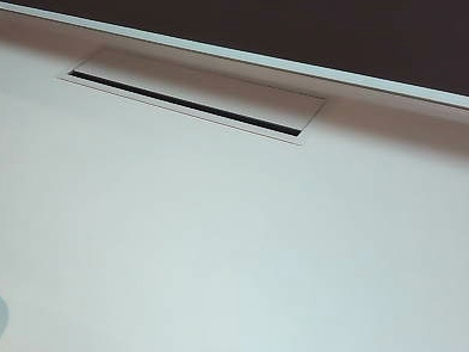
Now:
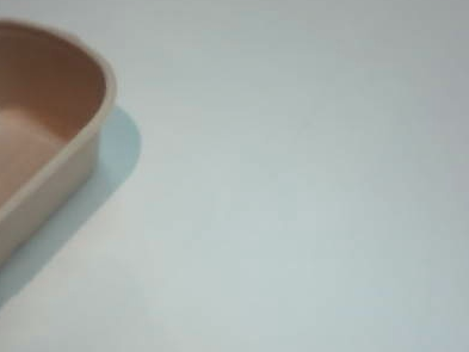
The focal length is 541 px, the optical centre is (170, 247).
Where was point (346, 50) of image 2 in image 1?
[211, 219]
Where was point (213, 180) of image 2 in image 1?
[151, 302]
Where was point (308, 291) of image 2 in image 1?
[214, 350]
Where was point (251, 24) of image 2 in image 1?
[155, 211]
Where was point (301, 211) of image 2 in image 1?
[203, 310]
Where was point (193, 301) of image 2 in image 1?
out of view
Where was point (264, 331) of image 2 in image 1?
out of view
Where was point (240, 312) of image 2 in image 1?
out of view
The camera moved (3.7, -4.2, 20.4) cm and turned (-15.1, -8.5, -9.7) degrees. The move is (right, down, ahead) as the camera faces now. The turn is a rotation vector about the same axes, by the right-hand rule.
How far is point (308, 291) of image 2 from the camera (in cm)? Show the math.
Match in image 1: (214, 350)
Lens distortion: small
Corrected for the turn = (214, 350) rotated by (15.1, 8.5, 9.7) degrees = (289, 220)
Disparity in y = 220 − 291 = -71 px
Pixels from centre = 220 − 247 = -27 px
Depth = (focal length × move down − pixels from centre × move ahead) / disparity = (541 × (-4.2) − (-27) × 20.4) / (-71) = (-2272.2 − (-550.8)) / (-71) = -1721.4 / (-71) = 24.2 cm
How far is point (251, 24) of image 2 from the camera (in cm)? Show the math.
Match in image 1: (155, 211)
Lens distortion: small
Corrected for the turn = (155, 211) rotated by (15.1, 8.5, 9.7) degrees = (256, 66)
Disparity in y = 66 − 24 = 42 px
Pixels from centre = 66 − 247 = -181 px
Depth = (focal length × move down − pixels from centre × move ahead) / disparity = (541 × (-4.2) − (-181) × 20.4) / 42 = (-2272.2 − (-3692.4)) / 42 = 1420.2 / 42 = 33.8 cm
